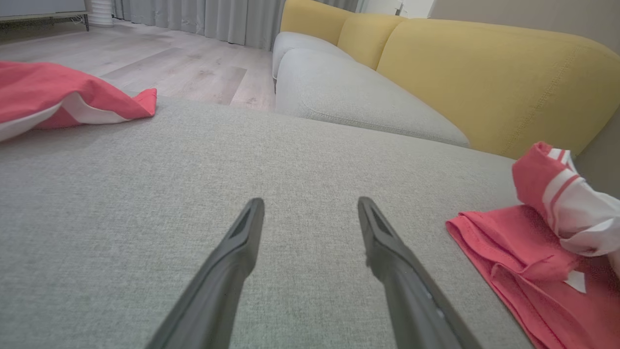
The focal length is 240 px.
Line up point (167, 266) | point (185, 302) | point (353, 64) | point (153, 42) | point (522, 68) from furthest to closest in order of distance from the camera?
1. point (153, 42)
2. point (353, 64)
3. point (522, 68)
4. point (167, 266)
5. point (185, 302)

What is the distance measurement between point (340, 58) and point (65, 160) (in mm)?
1396

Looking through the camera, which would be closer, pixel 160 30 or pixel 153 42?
pixel 153 42

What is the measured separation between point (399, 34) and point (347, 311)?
5.272 ft

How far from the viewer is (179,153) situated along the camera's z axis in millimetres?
237

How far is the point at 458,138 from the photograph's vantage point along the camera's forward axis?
70.8 centimetres

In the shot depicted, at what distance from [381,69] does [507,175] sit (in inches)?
51.51

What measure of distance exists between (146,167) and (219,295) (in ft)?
0.633

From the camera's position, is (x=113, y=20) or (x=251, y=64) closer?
(x=251, y=64)

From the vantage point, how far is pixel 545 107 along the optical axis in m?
0.620

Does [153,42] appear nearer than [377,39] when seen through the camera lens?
No

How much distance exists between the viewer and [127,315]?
0.119 meters

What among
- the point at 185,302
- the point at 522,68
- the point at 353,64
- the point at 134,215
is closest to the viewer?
the point at 185,302

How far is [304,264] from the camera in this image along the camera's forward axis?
0.544 ft

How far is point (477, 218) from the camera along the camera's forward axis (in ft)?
0.724

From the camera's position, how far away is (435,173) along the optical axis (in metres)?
0.323

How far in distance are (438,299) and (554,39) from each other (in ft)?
3.036

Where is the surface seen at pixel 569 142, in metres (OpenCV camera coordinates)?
(0.760, -0.096, 0.672)

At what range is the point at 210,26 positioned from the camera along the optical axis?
3114 mm

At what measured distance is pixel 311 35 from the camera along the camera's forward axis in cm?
255.4

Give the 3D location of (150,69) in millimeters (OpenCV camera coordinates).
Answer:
(-1065, -698, 1596)

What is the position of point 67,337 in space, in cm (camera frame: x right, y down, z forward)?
(-11.8, 7.9, 10.5)

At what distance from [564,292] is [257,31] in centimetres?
375.0
